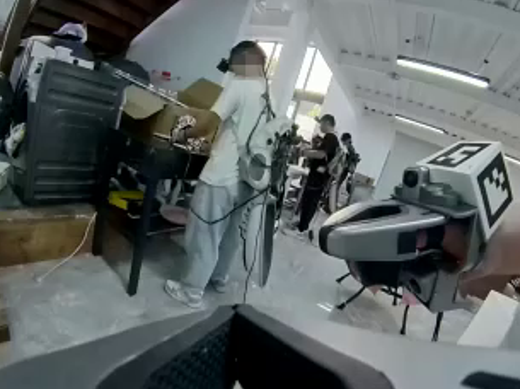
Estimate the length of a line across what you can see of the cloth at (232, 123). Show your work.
Physical size ≈ 53.9 cm
Edges: (209, 183), (250, 78)
Size in the image = √((250 − 209)² + (183 − 78)²) = 113 px
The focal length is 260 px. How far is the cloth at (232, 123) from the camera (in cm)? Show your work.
Distance from the camera = focal length × physical size ÷ size in the image = 260 × 53.9 ÷ 113 = 124.0 cm
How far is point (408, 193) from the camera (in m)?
0.219
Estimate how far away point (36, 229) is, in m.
1.214
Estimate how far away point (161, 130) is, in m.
1.656
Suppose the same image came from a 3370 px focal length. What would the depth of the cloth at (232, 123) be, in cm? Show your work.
Distance from the camera = focal length × physical size ÷ size in the image = 3370 × 53.9 ÷ 113 = 1607.5 cm
